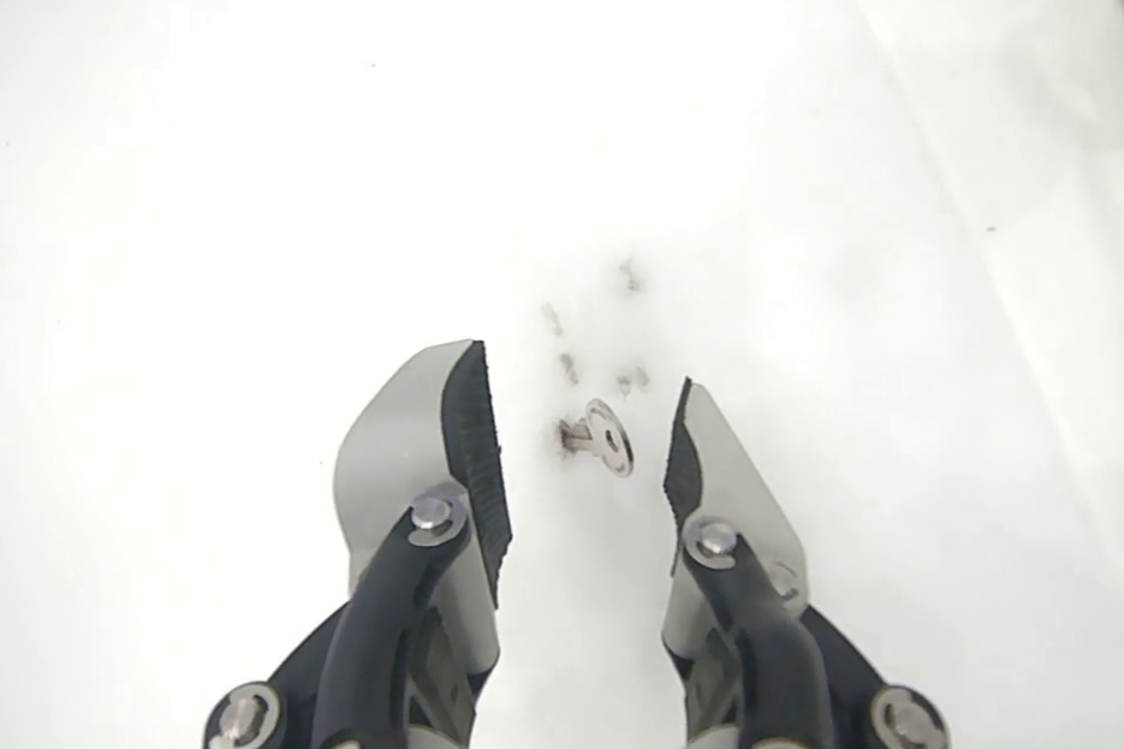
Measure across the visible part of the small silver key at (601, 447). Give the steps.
Actual size: about 2.1 cm
Endpoints: (579, 417), (623, 477)
Apparent size = sqrt((623 - 579)^2 + (477 - 417)^2) = 74 px
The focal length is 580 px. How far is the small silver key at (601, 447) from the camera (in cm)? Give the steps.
Distance from the camera = focal length * actual size / apparent size = 580 * 2.1 / 74 = 16.5 cm
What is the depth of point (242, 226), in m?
0.188
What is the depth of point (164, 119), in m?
0.192
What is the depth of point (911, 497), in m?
0.144
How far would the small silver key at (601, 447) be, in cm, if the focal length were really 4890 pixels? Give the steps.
Distance from the camera = focal length * actual size / apparent size = 4890 * 2.1 / 74 = 138.8 cm
